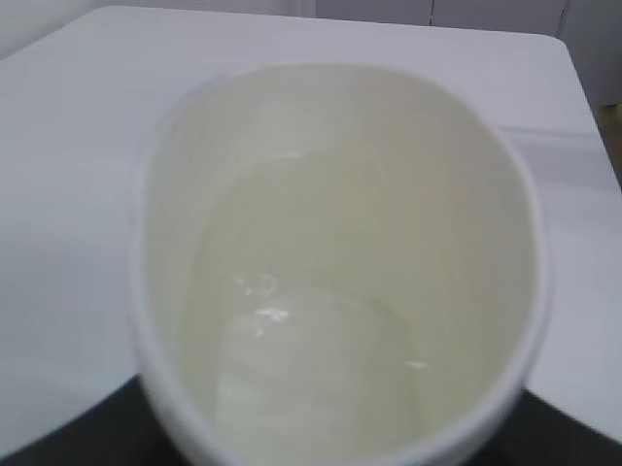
what depth is the point at (509, 85) at
Answer in inches. Reply in plain English.

Measured from the camera, the point at (509, 85) is 16.8 in away.

Measure how much further back the point at (131, 20) is relative to the point at (27, 314). Answer in inches. Reply in plain English.

The point at (131, 20) is more remote from the camera than the point at (27, 314) by 12.8 in.

Which is nearer in depth, the point at (603, 361) or the point at (250, 23)? Reply in plain English.

Looking at the point at (603, 361) and the point at (250, 23), what sits nearer the lens is the point at (603, 361).

How far does the camera sit from the point at (398, 43), in inches? Reply in plain English.

From where the picture was taken, the point at (398, 43) is about 19.9 in away.

distance the point at (603, 361) and the point at (27, 314)
Answer in inches. Reply in plain English.

In the real scene, the point at (603, 361) and the point at (27, 314) are separated by 10.9 in, point to point.

